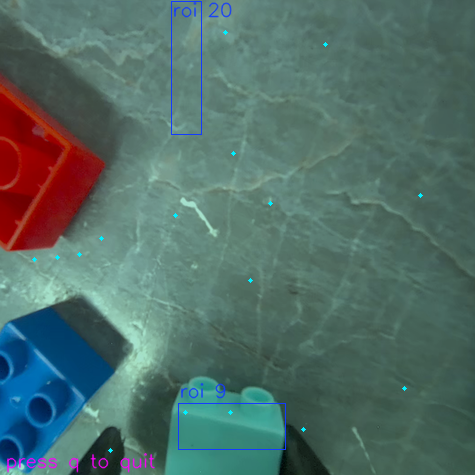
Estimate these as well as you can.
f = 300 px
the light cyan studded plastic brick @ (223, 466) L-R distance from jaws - 0.6 cm to the right
